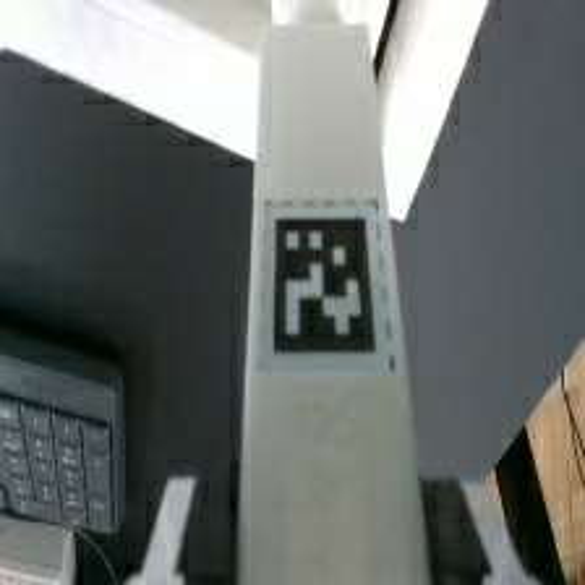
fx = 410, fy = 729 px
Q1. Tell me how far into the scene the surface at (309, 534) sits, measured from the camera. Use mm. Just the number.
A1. 69

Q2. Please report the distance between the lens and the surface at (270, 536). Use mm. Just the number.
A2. 68

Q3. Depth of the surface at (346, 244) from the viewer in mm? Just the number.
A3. 87

